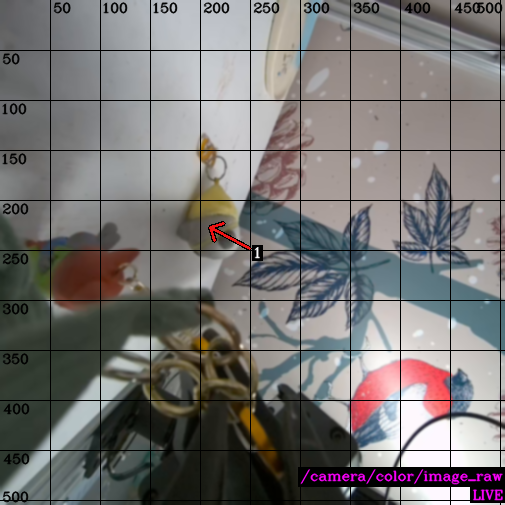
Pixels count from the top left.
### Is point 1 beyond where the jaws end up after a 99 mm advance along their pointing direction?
Yes

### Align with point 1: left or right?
left

